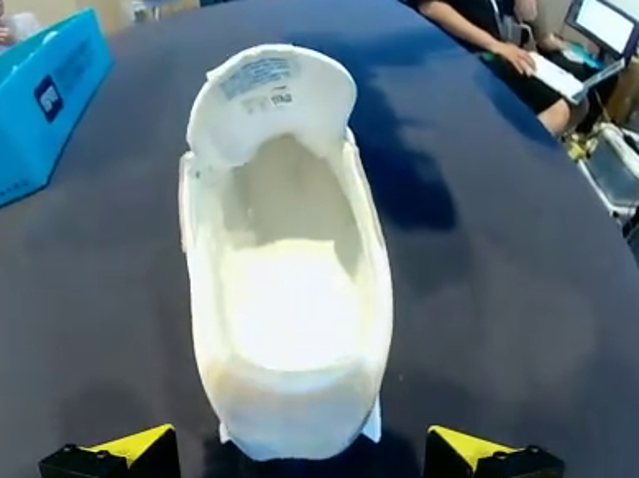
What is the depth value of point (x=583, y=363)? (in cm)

20.3 cm.

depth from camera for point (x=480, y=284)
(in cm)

24.2 cm.

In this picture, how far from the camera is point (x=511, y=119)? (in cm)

39.3 cm.

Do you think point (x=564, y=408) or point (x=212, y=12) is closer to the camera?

Point (x=564, y=408).

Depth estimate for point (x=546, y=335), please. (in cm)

21.7 cm.

